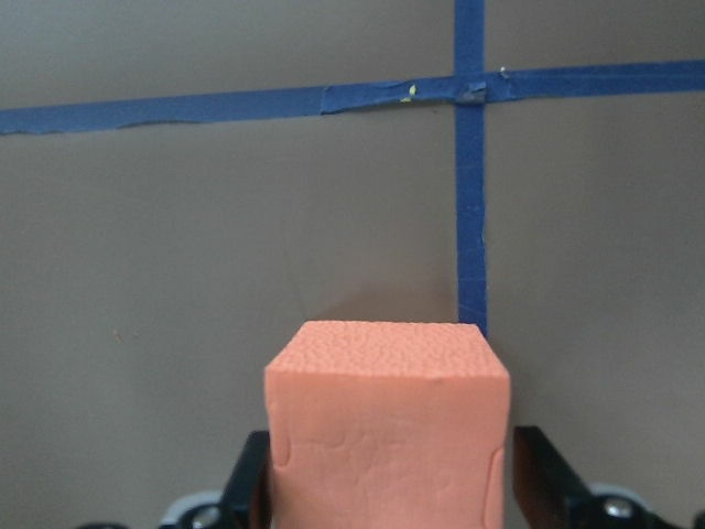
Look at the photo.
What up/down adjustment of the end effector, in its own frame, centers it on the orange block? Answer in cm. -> 2.7 cm up
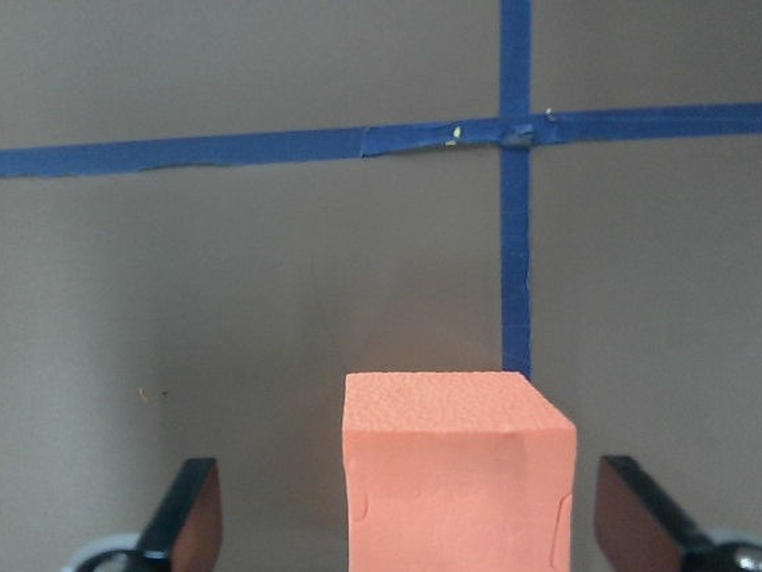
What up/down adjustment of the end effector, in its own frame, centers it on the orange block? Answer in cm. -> 0.4 cm up
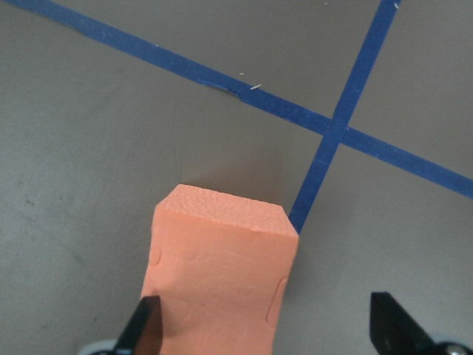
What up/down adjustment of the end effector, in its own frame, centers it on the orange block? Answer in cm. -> 3.1 cm up
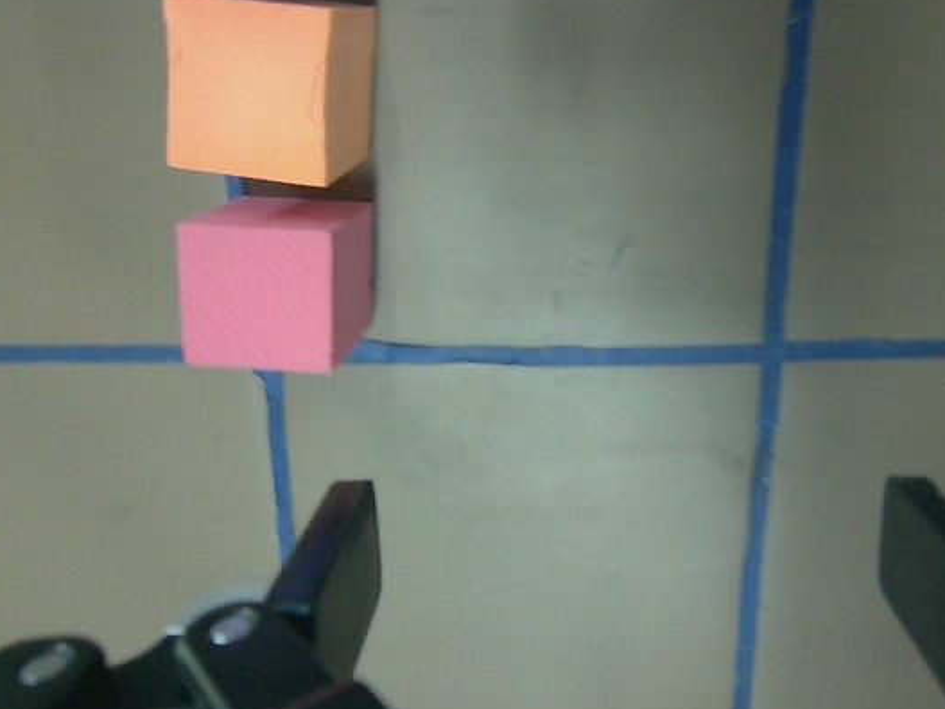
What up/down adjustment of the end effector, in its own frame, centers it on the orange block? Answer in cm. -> 8.3 cm up
